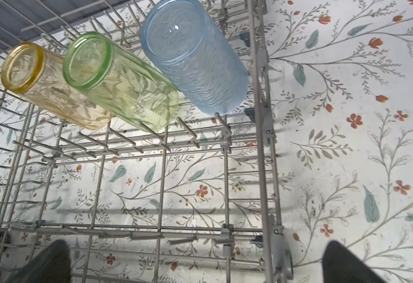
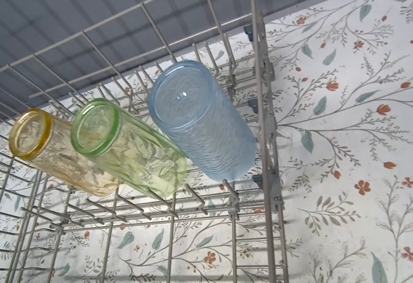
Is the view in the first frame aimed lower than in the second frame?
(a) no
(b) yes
b

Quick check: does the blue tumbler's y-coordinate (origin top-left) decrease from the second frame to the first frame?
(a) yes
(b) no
a

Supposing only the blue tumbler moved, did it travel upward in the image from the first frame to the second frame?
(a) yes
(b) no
b

